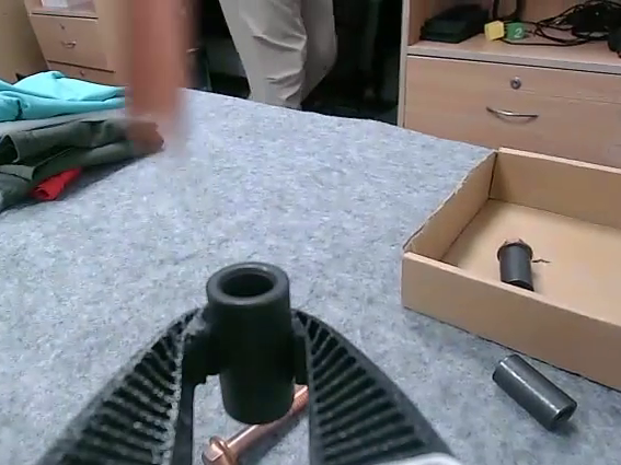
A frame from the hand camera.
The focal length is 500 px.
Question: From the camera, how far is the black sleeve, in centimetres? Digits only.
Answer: 11.9

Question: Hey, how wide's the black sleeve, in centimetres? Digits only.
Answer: 1.8

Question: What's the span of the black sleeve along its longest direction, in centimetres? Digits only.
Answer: 4.2

